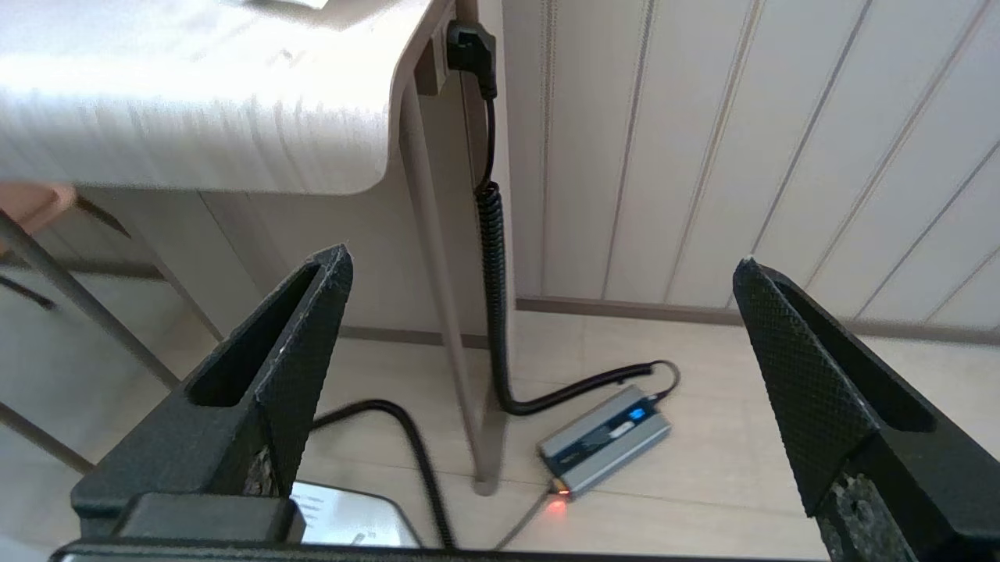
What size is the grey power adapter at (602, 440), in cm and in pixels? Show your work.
True span ≈ 21.9 cm
Edge pixels: (552, 473), (656, 407)
Span in pixels = √((656 − 552)² + (473 − 407)²) = 123 px
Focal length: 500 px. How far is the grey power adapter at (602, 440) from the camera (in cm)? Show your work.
Depth = focal length × true span ÷ span in pixels = 500 × 21.9 ÷ 123 = 89.0 cm
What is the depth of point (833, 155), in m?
0.704
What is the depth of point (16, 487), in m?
0.993
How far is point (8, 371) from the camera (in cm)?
119.7
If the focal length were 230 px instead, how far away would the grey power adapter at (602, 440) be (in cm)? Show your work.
Depth = focal length × true span ÷ span in pixels = 230 × 21.9 ÷ 123 = 41.0 cm
